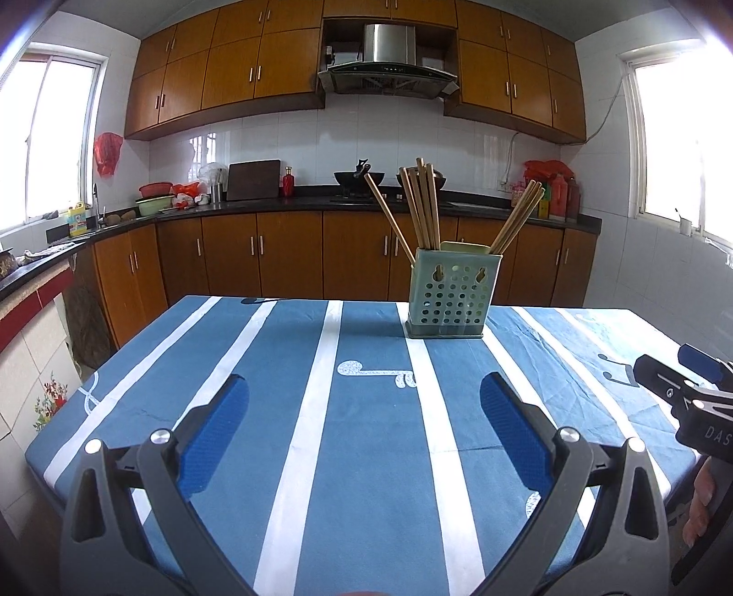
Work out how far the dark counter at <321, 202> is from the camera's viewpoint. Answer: The depth is 1.51 meters.
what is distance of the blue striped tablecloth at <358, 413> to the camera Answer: About 0.28 meters from the camera.
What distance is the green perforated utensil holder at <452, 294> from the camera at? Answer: About 0.41 meters.
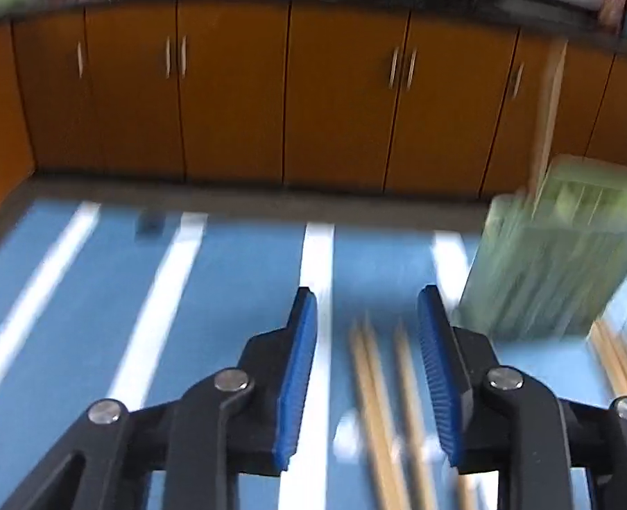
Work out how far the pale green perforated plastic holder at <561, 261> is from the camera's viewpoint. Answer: The depth is 0.26 meters.
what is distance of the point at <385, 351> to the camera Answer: About 0.34 meters from the camera.
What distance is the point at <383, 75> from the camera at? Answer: About 1.28 meters.
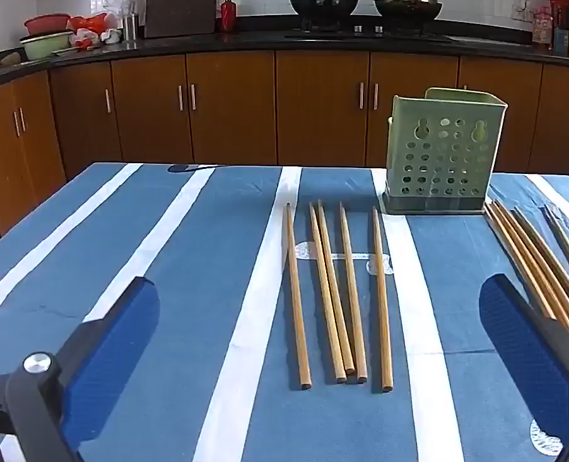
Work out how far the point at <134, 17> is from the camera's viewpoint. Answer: The depth is 1.83 meters.
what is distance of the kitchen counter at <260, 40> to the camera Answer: About 1.41 meters from the camera.
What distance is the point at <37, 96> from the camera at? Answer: About 1.49 meters.
